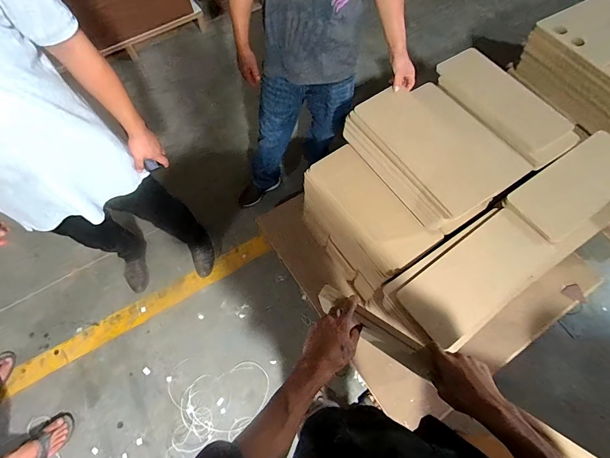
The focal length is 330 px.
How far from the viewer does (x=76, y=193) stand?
89.4 centimetres

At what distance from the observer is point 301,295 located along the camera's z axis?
1.636 metres

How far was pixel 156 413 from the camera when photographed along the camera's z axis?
4.630 ft

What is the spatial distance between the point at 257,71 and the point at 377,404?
4.639ft

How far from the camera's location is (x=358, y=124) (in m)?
1.177

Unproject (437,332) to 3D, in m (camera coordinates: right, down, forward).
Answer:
(0.382, 0.299, 0.945)

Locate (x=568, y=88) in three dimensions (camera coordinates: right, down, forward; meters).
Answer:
(1.333, -0.708, 1.652)

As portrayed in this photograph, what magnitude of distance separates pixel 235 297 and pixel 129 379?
575 millimetres

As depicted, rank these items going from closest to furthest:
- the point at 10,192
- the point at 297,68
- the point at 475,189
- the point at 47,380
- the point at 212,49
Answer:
the point at 10,192 < the point at 297,68 < the point at 475,189 < the point at 47,380 < the point at 212,49

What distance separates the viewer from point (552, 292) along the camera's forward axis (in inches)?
61.05

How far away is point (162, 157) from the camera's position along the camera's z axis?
105.7 cm

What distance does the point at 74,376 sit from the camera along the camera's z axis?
1466 millimetres

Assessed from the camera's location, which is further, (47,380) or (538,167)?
(47,380)

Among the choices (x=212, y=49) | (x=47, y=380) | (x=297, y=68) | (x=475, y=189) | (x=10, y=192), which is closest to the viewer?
(x=10, y=192)

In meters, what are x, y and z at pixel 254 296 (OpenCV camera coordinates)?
(-0.256, 0.338, 1.643)

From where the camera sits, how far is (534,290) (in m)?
1.549

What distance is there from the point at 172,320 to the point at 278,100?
1.130 metres

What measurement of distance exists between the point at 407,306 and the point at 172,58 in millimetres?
1999

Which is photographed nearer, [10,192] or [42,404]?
[10,192]

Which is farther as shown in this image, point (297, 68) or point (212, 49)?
point (212, 49)

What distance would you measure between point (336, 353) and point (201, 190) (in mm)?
1613

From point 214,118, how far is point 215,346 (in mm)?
1544

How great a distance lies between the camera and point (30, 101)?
71.3cm
